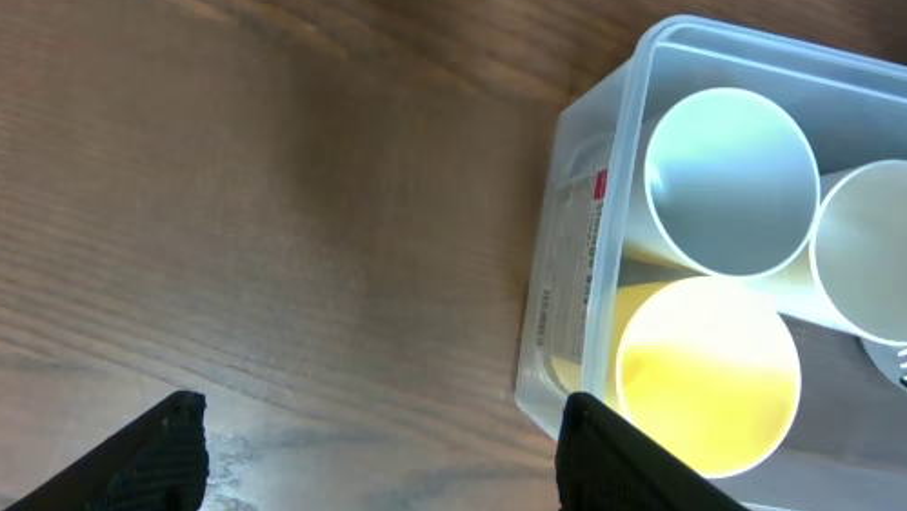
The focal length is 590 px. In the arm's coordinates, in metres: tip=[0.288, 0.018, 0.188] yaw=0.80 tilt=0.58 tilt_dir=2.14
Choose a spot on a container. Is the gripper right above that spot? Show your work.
Container: at (851, 484)
Where the gripper would land: (307, 327)
Gap right in the image: about 0.300 m
Gap up in the image: about -0.085 m
Image right, in the arm's axes = (cos(yaw), sin(yaw)) = (cos(0.80), sin(0.80)) = (0.697, 0.717)
Image up, in the arm's axes = (-sin(yaw), cos(yaw)) = (-0.717, 0.697)
Move = gap right * image right + gap up * image up = 0.300 * (0.697, 0.717) + (-0.085) * (-0.717, 0.697) = (0.270, 0.156) m
Goal = tip + move = (0.288, 0.018) + (0.270, 0.156) = (0.558, 0.174) m
Length of the move = sqrt(0.270^2 + 0.156^2) = 0.312 m
Lined up (within 0.02 m)? 0.312 >= 0.02, so no
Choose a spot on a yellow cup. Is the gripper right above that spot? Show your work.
Yellow cup: at (706, 393)
Where the gripper would land: (307, 327)
Gap right in the image: about 0.158 m
Gap up in the image: about -0.021 m
Image right, in the arm's axes = (cos(yaw), sin(yaw)) = (cos(0.80), sin(0.80)) = (0.697, 0.717)
Image up, in the arm's axes = (-sin(yaw), cos(yaw)) = (-0.717, 0.697)
Move = gap right * image right + gap up * image up = 0.158 * (0.697, 0.717) + (-0.021) * (-0.717, 0.697) = (0.125, 0.099) m
Goal = tip + move = (0.288, 0.018) + (0.125, 0.099) = (0.413, 0.117) m
Length of the move = sqrt(0.125^2 + 0.099^2) = 0.159 m
Lined up (within 0.02 m)? 0.159 >= 0.02, so no
